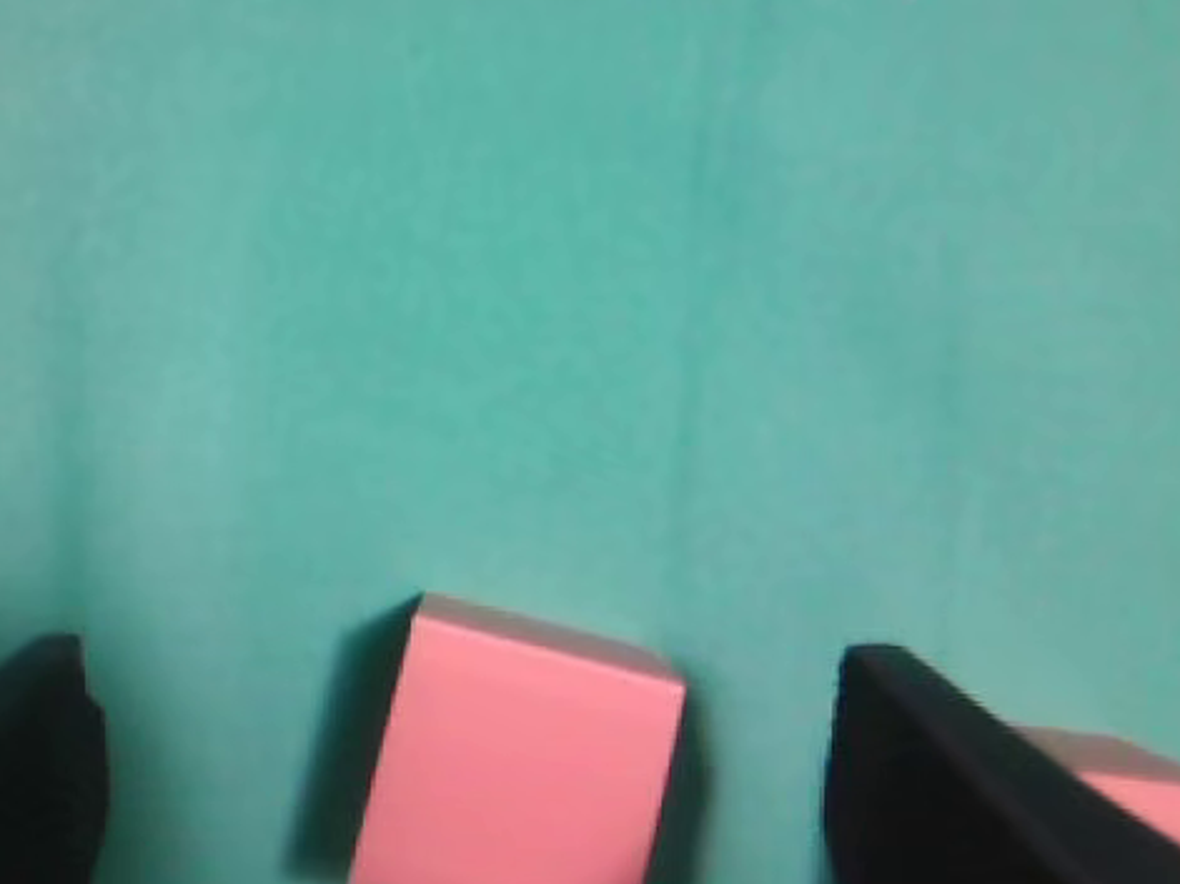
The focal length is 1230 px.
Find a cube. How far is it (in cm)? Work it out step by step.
Position in the image: (512, 807)
Opposite edges: (384, 744), (658, 812)
Size in pixels = √((658 - 384)² + (812 - 744)²) = 282 px
Physical size ≈ 3.0 cm
Depth = focal length · physical size / size in pixels = 1230 · 3.0 / 282 = 13.1 cm
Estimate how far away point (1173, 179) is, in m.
0.174
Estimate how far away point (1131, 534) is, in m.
0.172
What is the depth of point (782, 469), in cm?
17.2
